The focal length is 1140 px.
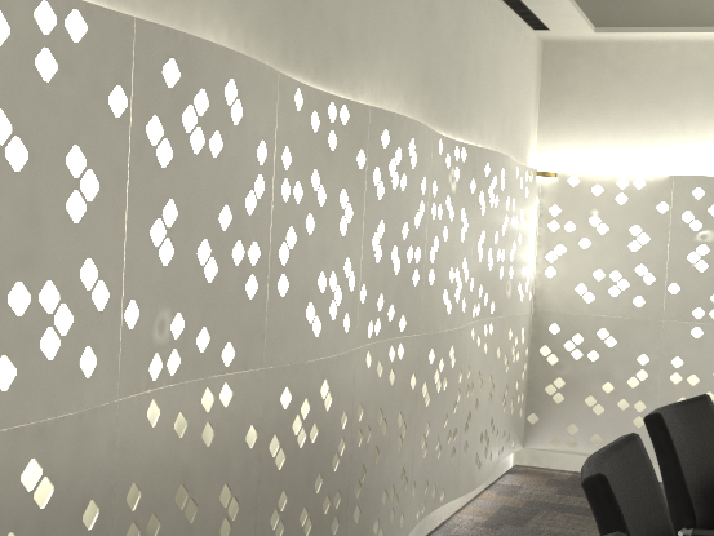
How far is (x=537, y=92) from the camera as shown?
5403 mm

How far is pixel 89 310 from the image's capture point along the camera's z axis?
1.86 metres

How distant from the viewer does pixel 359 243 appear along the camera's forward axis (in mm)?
3056

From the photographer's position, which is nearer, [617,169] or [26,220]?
[26,220]

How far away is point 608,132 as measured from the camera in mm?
5336

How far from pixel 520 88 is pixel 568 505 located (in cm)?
181

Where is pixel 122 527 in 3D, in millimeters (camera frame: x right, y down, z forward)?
(-413, 457, 2008)

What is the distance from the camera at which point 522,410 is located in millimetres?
5291

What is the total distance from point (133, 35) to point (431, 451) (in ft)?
7.47

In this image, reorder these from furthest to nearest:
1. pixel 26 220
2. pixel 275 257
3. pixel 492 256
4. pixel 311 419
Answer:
pixel 492 256 → pixel 311 419 → pixel 275 257 → pixel 26 220

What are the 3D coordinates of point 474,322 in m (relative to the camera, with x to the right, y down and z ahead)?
(0.45, 0.21, 4.37)

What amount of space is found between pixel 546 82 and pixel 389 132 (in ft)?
8.00

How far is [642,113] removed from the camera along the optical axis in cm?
528

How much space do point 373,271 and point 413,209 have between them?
1.19 feet

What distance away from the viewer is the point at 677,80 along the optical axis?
17.2ft

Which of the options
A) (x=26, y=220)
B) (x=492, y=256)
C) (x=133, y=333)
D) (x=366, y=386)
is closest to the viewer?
(x=26, y=220)

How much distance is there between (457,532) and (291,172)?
2.01 m

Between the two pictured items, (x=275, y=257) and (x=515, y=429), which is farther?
(x=515, y=429)

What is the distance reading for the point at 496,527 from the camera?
4250 millimetres

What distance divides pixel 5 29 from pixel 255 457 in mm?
1146

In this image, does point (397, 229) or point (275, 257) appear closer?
point (275, 257)

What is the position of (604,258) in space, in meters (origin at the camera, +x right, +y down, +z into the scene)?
(1.13, -0.04, 5.20)

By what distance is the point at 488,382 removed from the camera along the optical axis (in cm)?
461
